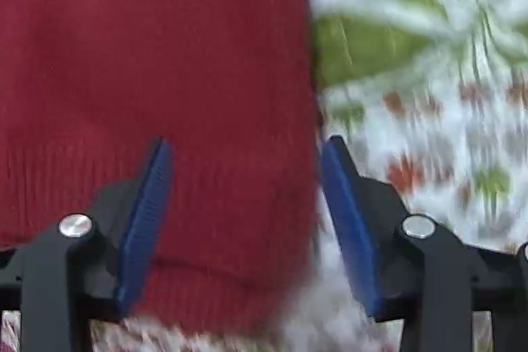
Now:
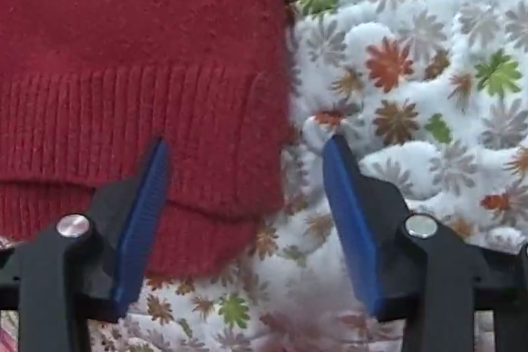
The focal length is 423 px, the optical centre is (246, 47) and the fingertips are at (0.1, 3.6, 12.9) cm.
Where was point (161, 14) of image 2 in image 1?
[197, 105]
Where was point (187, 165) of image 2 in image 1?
[223, 243]
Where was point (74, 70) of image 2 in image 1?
[109, 143]
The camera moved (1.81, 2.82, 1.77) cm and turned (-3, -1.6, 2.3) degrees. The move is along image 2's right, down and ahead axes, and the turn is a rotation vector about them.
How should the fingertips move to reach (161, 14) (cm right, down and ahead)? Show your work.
In image 1: (197, 105)
Lens distortion: small
With the camera's turn undone = (197, 105) rotated by (3, 1.6, -2.3) degrees = (211, 84)
Parallax in y = 84 - 14 = 70 px
Pixels from centre = 84 - 47 = 37 px
Depth = (focal length * move down - pixels from centre * move ahead) / parallax = (423 * 2.82 - 37 * 1.77) / 70 = (1192.86 - 65.49) / 70 = 1127.37 / 70 = 16.1 cm
Right of the camera = (x - centre x) * depth / focal length = (161 - 246) * 16.1 / 423 = -3.2 cm
Down from the camera = (y - centre y) * depth / focal length = (14 - 47) * 16.1 / 423 = -1.3 cm
Offset = (right, down, depth) - fingertips = (-3.2, -1.3, 16.1) - (0.1, 3.6, 12.9) = (-3.3, -4.9, 3.2) cm
If I closed now, would that point be between the fingertips? no
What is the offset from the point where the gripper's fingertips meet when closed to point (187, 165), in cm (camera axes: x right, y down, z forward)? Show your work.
In image 1: (223, 243)
Lens distortion: significant, but it mostly cancels in the depth
With the camera's turn undone = (223, 243) rotated by (3, 1.6, -2.3) degrees = (242, 217)
Parallax in x = 242 - 187 = 55 px
Pixels from centre = 242 - 246 = -4 px
Depth = (focal length * move right - pixels from centre * move ahead) / parallax = (423 * 1.81 - (-4) * 1.77) / 55 = (765.63 - (-7.08)) / 55 = 772.71 / 55 = 14.0 cm
Right of the camera ~ -2.1 cm
Down from the camera ~ 4.1 cm
Offset = (right, down, depth) - fingertips = (-2.1, 4.1, 14.0) - (0.1, 3.6, 12.9) = (-2.2, 0.5, 1.1) cm
If I closed now, would that point be between the fingertips? maybe
